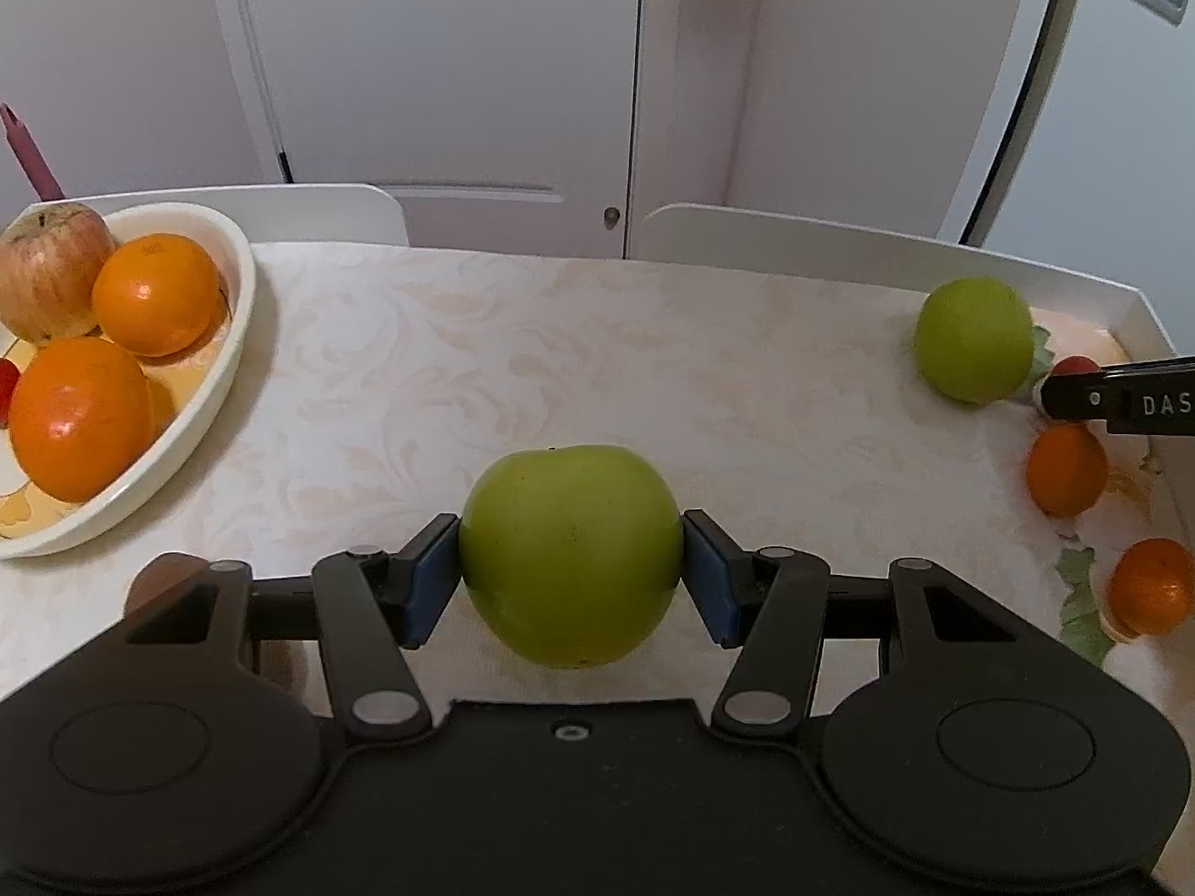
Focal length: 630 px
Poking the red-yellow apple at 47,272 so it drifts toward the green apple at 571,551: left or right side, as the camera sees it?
left
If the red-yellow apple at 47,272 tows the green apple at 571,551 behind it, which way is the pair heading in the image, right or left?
left
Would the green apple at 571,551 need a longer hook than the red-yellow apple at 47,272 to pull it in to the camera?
no
